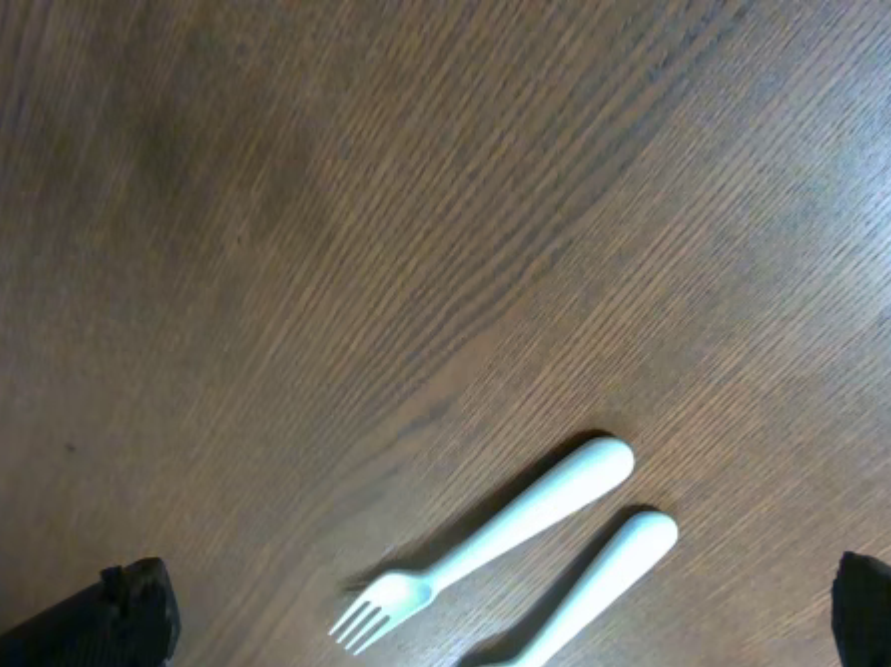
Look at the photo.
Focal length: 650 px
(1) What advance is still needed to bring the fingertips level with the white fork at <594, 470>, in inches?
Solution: 5.3 in
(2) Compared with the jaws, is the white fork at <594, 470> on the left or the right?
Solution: Right
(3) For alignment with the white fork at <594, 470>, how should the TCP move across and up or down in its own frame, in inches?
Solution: Right 1.6 in; down 2.8 in
